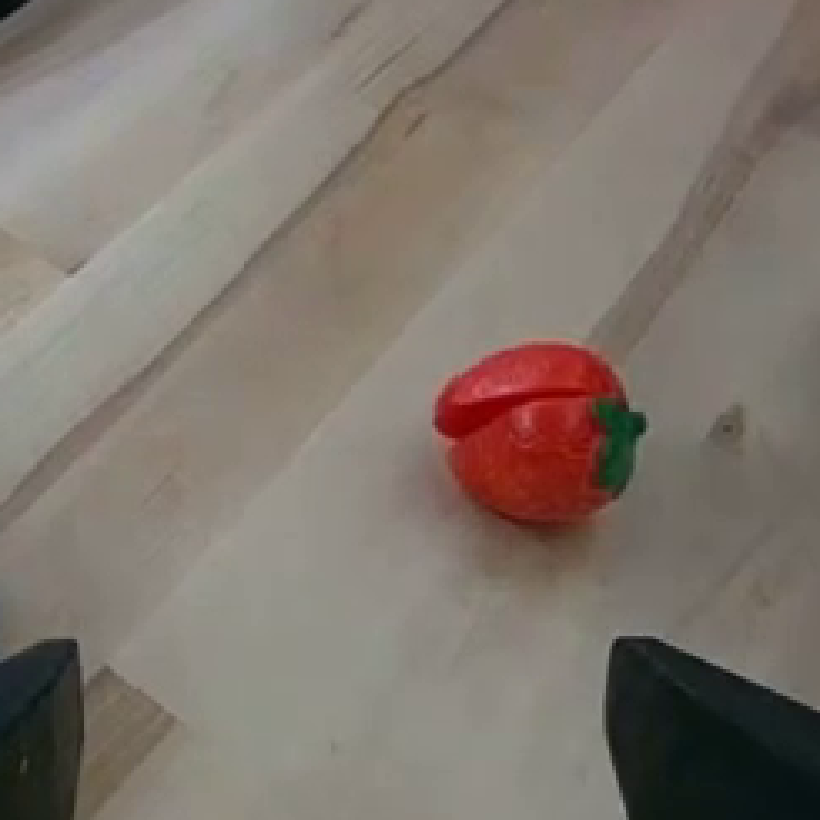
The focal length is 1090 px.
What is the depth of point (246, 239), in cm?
33.2
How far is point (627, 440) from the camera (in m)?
0.259
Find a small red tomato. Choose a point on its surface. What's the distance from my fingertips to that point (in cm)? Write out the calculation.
Where the fingertips would meet: at (354, 679), depth ≈ 11.0 cm
Small red tomato: at (537, 416), depth ≈ 25.9 cm
Ahead = object depth - fingertip depth = 25.9 - 11.0 = 14.9 cm
Right of the fingertips ≈ 5.8 cm
Down from the fingertips ≈ -3.6 cm
Distance = √(ahead² + right² + down²) = √(14.9² + 5.8² + (-3.6)²) = 16.4 cm
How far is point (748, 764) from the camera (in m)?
0.081
